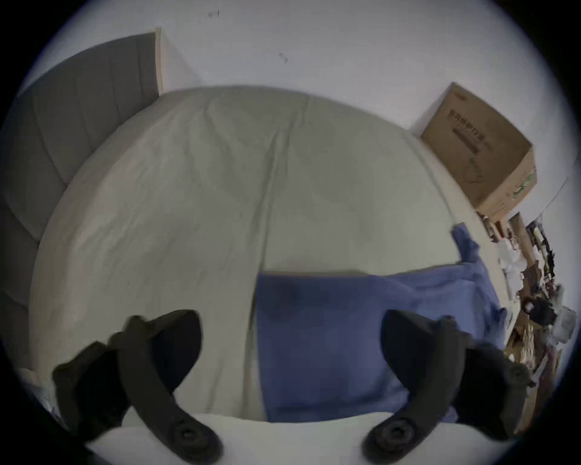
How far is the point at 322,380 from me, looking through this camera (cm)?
About 13.0 cm.
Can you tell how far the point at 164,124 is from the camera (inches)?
About 12.4 in.
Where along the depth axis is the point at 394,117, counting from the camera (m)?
About 0.724 m.
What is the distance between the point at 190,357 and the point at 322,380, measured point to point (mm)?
About 139 mm.
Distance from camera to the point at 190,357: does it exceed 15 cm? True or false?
False.
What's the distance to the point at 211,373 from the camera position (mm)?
About 119 mm.
